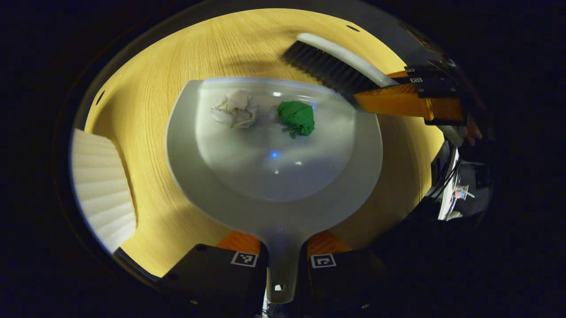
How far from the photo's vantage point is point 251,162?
0.14 meters

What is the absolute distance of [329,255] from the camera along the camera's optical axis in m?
0.07

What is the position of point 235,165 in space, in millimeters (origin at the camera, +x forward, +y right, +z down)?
(142, -49, 3)

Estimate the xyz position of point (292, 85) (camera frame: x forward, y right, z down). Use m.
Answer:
(0.139, 0.011, -0.100)

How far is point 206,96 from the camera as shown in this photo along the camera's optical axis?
12.8 cm

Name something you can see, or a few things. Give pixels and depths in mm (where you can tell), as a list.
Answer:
- ribbed white bin (99, 186)
- wooden desktop (146, 110)
- green wad (297, 117)
- dustpan (274, 186): 147 mm

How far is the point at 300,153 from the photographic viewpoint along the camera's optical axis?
15.3cm

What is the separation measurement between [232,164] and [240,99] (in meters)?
0.08

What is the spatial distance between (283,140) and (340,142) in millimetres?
68

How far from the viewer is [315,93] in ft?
0.47

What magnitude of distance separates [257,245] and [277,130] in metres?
0.12

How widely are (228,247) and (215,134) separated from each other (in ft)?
0.40

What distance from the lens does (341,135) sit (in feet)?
0.51

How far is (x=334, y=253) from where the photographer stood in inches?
2.68

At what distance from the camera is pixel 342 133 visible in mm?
155
